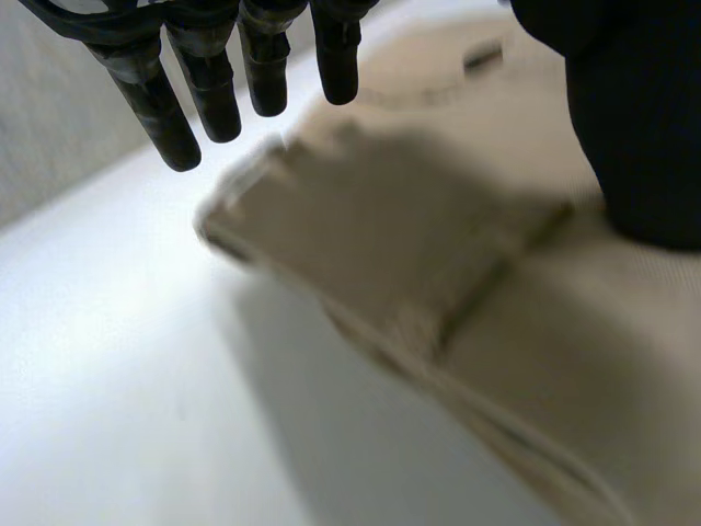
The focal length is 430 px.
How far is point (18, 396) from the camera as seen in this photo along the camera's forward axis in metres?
0.344

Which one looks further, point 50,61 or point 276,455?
point 50,61

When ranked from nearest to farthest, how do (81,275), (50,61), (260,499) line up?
(260,499) → (81,275) → (50,61)

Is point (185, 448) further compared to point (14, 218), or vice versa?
point (14, 218)

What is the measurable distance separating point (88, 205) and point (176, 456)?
0.358m

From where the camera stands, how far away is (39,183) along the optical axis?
558mm

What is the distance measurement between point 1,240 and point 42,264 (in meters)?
0.103

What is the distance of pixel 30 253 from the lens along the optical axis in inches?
18.58

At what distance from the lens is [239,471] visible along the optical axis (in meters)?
0.269

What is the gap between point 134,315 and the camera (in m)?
0.380

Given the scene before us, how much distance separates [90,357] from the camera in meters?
0.356

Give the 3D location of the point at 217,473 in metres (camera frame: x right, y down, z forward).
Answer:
(-0.085, 0.132, 0.272)

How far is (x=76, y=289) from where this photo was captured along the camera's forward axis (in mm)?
416

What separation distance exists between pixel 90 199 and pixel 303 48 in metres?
0.365

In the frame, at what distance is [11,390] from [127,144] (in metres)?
0.364

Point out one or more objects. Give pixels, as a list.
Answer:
- tan garment [438, 252]

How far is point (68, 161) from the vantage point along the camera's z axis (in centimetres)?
56.5

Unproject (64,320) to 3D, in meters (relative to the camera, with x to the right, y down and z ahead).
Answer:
(-0.264, 0.049, 0.391)
